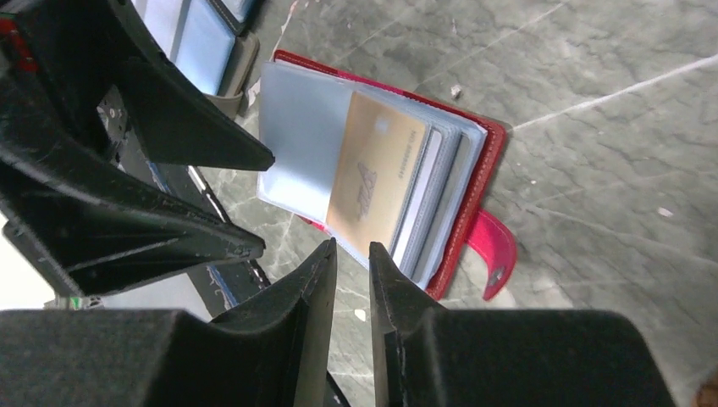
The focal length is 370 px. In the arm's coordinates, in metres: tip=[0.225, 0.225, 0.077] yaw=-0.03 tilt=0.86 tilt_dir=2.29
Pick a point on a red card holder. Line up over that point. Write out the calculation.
Red card holder: pixel (479, 231)
Spot straight below the gripper: (414, 218)
Error right in the image ≈ 0.027 m
Error up in the image ≈ -0.006 m
Image right, in the arm's axes = (cos(yaw), sin(yaw)) = (cos(-0.03), sin(-0.03)) = (1.000, -0.030)
Image up, in the arm's axes = (-sin(yaw), cos(yaw)) = (0.030, 1.000)
Move = error right × image right + error up × image up = 0.027 × (1.000, -0.030) + (-0.006) × (0.030, 1.000) = (0.027, -0.007) m
Target = tip + move = (0.225, 0.225) + (0.027, -0.007) = (0.252, 0.218) m
Distance to move = √(0.027² + (-0.007)²) = 0.028 m
Lined up before moving (within 0.02 m)? 0.028 ≥ 0.02, so no
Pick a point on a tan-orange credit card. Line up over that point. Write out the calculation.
Tan-orange credit card: pixel (384, 135)
Spot straight below the gripper: (414, 218)
Error right in the image ≈ -0.020 m
Error up in the image ≈ 0.039 m
Image right, in the arm's axes = (cos(yaw), sin(yaw)) = (cos(-0.03), sin(-0.03)) = (1.000, -0.030)
Image up, in the arm's axes = (-sin(yaw), cos(yaw)) = (0.030, 1.000)
Move = error right × image right + error up × image up = -0.020 × (1.000, -0.030) + 0.039 × (0.030, 1.000) = (-0.019, 0.040) m
Target = tip + move = (0.225, 0.225) + (-0.019, 0.040) = (0.206, 0.265) m
Distance to move = √((-0.019)² + 0.040²) = 0.044 m
Lined up before moving (within 0.02 m)? 0.044 ≥ 0.02, so no
